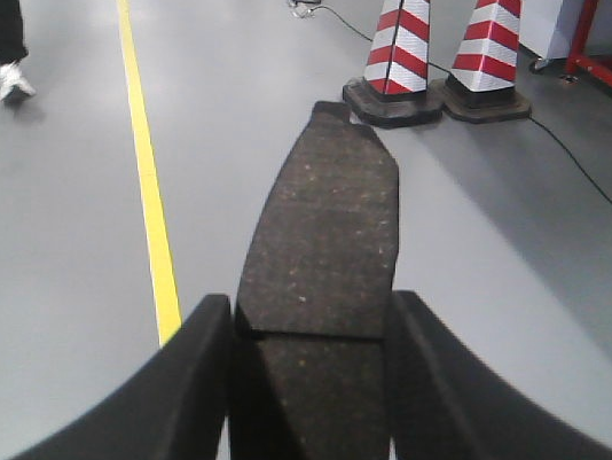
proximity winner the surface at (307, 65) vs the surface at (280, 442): The surface at (280, 442)
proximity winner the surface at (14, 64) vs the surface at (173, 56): The surface at (14, 64)
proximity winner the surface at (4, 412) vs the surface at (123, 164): The surface at (4, 412)
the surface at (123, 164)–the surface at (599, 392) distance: 1.53 m
